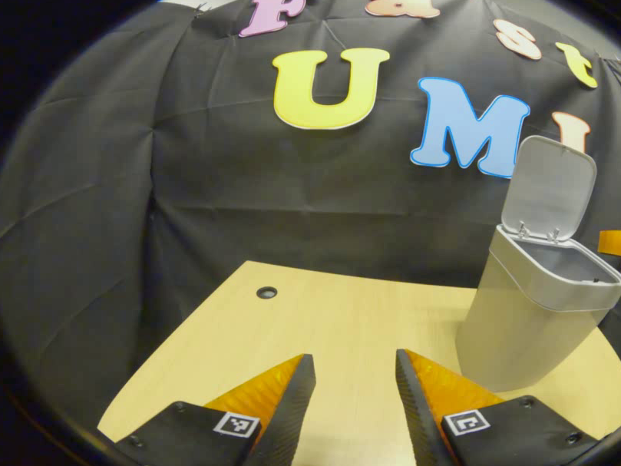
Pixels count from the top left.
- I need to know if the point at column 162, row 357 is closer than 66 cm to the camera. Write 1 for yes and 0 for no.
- 1
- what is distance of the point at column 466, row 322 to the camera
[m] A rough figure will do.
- Around 0.43 m.
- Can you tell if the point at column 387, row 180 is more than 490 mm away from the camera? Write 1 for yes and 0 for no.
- 1
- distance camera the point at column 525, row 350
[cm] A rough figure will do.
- Around 22 cm.
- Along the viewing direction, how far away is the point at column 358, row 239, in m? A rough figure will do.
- Around 0.76 m.
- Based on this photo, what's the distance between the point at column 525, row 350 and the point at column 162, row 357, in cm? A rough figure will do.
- Around 73 cm.
